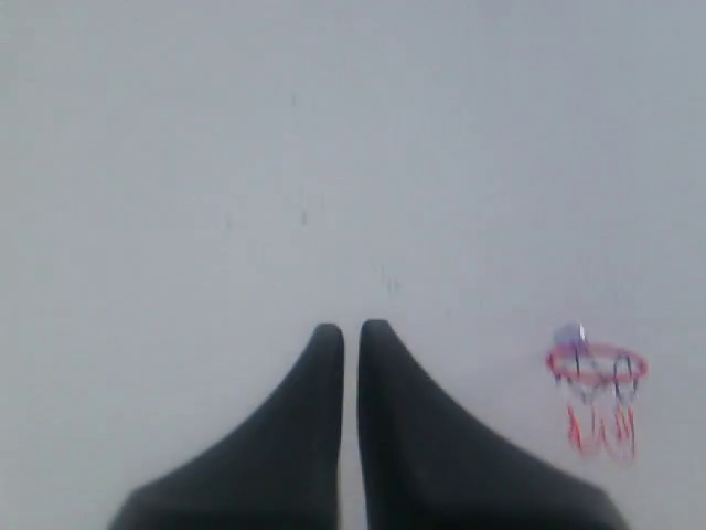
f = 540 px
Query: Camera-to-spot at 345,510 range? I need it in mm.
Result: 644 mm.
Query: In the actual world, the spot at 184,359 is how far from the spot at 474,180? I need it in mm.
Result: 415 mm.
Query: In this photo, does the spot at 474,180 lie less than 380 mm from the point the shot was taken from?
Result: No.
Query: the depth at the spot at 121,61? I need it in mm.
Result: 670 mm.
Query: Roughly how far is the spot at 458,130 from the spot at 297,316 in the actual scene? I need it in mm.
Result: 305 mm.
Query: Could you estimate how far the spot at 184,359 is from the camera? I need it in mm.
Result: 650 mm.
